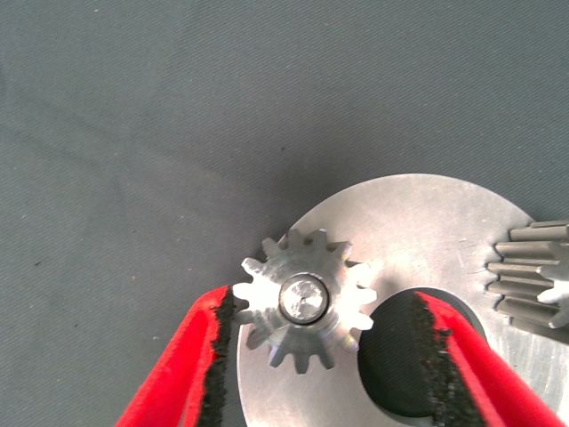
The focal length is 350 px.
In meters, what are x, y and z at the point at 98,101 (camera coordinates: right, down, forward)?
(-0.071, -0.043, 0.127)

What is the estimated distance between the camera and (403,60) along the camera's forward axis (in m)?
0.139

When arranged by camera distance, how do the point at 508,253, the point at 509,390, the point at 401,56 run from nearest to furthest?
the point at 509,390, the point at 508,253, the point at 401,56

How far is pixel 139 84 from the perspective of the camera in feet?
0.422

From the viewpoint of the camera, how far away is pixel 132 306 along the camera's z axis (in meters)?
0.123

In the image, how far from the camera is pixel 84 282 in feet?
0.402

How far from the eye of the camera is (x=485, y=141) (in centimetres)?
13.9

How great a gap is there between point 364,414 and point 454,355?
2.52 inches

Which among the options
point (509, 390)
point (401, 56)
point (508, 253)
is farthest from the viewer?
point (401, 56)

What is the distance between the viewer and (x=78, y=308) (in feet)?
0.400

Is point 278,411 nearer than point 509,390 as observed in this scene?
No

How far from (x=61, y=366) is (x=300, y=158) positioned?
113 mm

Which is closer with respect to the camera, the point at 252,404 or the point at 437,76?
the point at 252,404

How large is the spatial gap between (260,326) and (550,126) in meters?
0.143

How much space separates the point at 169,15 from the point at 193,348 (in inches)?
4.86

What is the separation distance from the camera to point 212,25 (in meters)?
0.133

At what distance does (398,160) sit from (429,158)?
13mm

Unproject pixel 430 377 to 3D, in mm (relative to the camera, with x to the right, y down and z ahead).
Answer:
(33, 37, 80)

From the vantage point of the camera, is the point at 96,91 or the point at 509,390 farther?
the point at 96,91

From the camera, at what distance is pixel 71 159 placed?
12.5 cm

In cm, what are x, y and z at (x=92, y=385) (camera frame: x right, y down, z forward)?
(-7.0, 6.0, 12.1)

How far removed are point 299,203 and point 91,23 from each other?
104mm

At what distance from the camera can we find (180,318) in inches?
4.90
